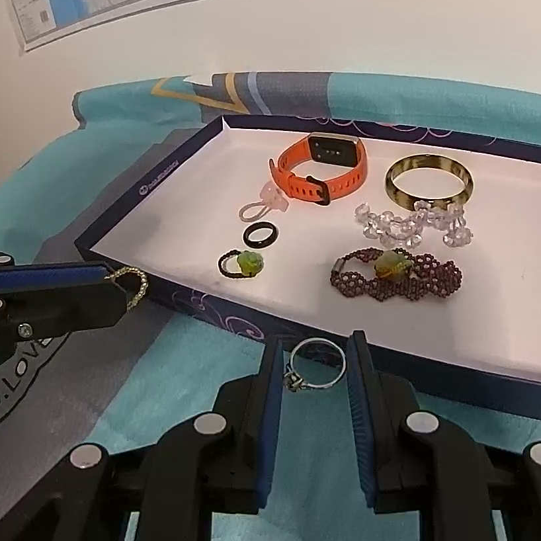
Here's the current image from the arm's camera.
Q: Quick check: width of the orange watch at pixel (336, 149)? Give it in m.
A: 0.069 meters.
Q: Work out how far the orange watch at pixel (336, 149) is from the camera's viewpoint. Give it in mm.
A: 303 millimeters.
